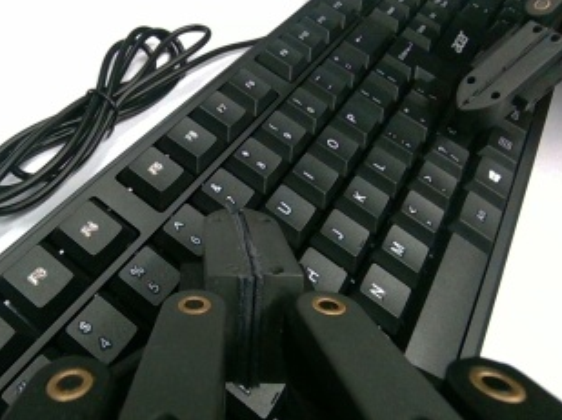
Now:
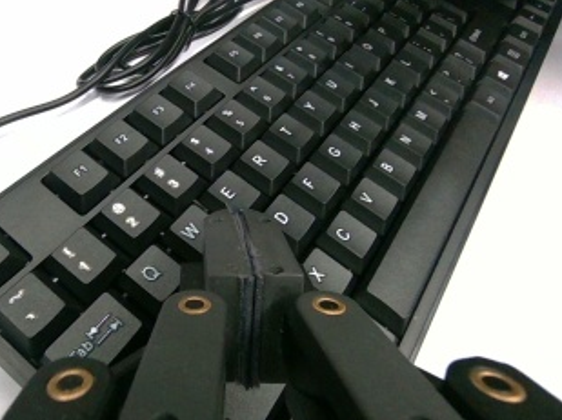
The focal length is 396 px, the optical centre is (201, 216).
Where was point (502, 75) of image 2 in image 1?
[493, 176]
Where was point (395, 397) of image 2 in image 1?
on the gripper
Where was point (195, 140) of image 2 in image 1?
[89, 322]
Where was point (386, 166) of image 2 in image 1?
hidden
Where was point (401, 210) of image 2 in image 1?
hidden
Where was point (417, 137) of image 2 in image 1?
[390, 284]
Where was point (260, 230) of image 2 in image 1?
on the gripper
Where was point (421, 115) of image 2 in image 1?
[396, 247]
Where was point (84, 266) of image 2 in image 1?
out of view
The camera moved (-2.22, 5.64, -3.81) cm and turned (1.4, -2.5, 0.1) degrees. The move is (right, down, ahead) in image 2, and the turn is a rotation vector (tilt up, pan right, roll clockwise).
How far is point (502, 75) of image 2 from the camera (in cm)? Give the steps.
Match in image 1: (493, 176)
Lens distortion: small
With the camera's turn undone = (493, 176) rotated by (-1.4, 2.5, -0.1) degrees = (520, 184)
Parallax in y = 184 − 75 = 109 px
Pixels from centre = 184 − 216 = -32 px
Depth = (focal length × move down − pixels from centre × move ahead) ÷ parallax = (396 × 5.64 − (-32) × (-3.81)) ÷ 109 = (2233.44 − 121.92) ÷ 109 = 2111.52 ÷ 109 = 19.4 cm
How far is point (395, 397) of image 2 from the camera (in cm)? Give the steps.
Match in image 1: it moves with the camera, so can't triangulate
Estimated depth ≈ 4.9 cm
